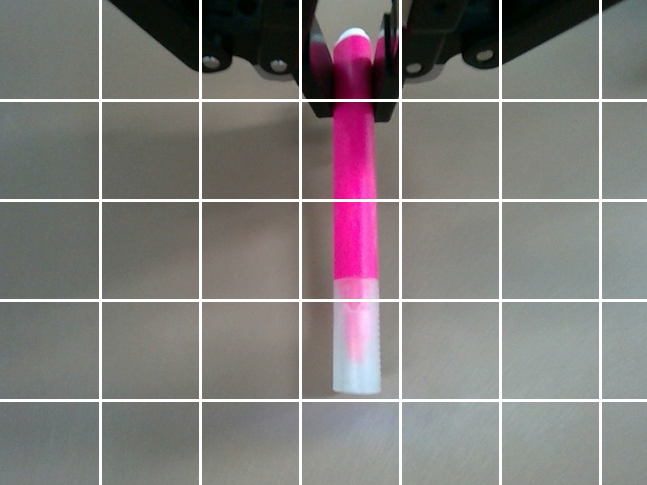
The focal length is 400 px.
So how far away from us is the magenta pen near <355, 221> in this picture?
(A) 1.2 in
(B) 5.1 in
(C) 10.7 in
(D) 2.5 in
(B) 5.1 in
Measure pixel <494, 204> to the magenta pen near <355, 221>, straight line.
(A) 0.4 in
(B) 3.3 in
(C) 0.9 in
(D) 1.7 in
(B) 3.3 in
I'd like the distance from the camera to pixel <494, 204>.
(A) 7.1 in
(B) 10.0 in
(A) 7.1 in
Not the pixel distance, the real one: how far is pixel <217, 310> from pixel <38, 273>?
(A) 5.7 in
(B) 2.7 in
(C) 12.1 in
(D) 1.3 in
(B) 2.7 in
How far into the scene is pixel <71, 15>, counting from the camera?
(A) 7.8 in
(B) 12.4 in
(A) 7.8 in
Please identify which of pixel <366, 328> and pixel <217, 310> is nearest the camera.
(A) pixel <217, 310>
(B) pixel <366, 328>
(B) pixel <366, 328>
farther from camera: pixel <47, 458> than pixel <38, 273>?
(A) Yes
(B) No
(B) No
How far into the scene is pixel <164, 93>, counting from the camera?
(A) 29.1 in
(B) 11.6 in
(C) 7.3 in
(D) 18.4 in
(C) 7.3 in
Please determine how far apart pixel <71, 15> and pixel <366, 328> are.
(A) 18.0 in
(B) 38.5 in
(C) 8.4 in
(C) 8.4 in
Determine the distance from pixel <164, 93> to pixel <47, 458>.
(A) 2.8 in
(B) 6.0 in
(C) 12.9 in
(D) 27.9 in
(B) 6.0 in
